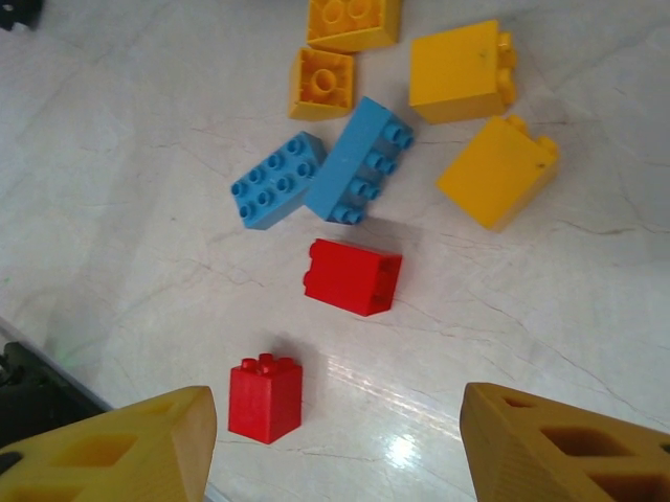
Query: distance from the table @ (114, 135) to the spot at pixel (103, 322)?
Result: 169 mm
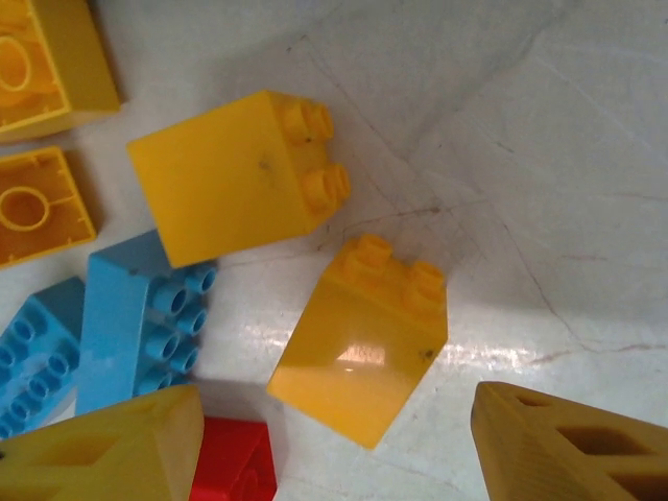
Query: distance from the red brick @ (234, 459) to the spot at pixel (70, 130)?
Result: 122 mm
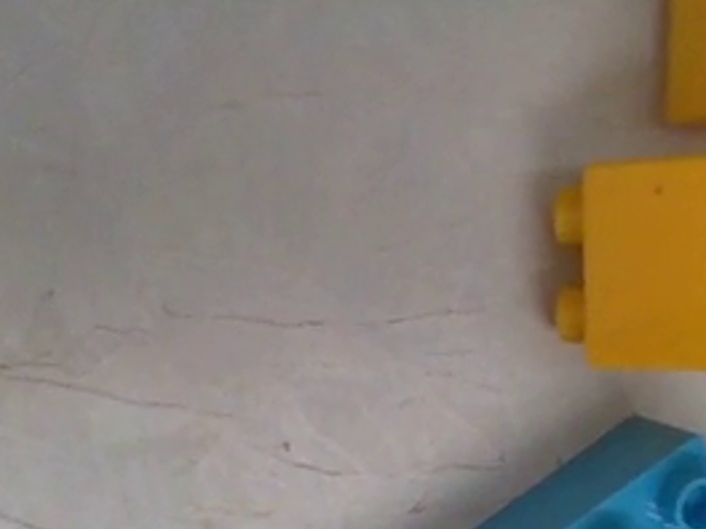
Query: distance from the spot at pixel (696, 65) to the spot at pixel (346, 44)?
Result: 54 mm
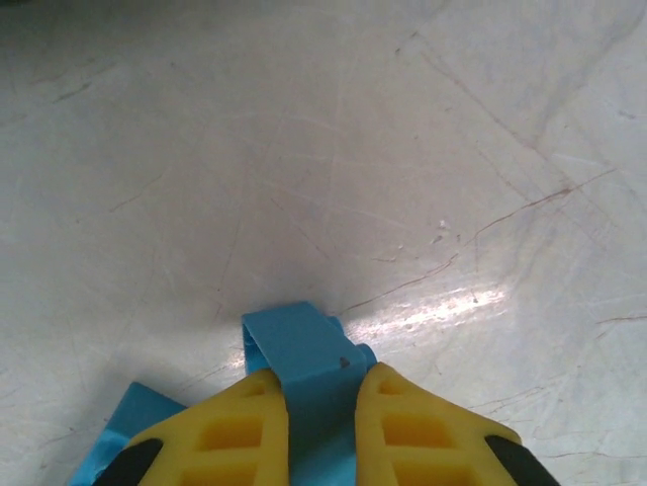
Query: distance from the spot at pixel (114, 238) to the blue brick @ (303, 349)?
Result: 57 mm
